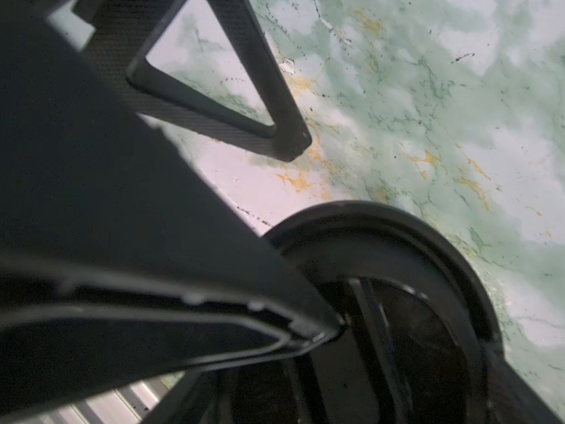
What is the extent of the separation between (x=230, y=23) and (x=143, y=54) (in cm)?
3.0

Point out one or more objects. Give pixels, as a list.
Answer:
- black sip lid (383, 275)

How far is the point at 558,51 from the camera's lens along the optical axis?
0.518 ft

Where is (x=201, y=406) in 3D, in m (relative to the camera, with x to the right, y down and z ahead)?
(-0.017, 0.041, 0.083)

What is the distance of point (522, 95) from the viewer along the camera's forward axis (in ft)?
0.545

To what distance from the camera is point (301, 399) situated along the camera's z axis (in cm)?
8.8

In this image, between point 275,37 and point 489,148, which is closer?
point 489,148

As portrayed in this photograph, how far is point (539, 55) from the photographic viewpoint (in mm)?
161

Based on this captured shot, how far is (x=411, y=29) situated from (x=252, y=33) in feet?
0.436

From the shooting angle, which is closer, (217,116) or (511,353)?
(217,116)

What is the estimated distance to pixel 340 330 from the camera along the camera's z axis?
0.277ft

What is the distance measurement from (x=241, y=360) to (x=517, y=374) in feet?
0.204

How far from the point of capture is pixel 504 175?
17.3cm

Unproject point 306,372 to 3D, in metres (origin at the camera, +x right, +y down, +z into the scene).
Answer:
(0.007, 0.039, 0.090)

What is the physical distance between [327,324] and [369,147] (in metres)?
0.142

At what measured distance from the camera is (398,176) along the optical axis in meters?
0.191

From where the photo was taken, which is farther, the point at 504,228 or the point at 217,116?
the point at 504,228

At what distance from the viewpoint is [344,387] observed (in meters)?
0.084
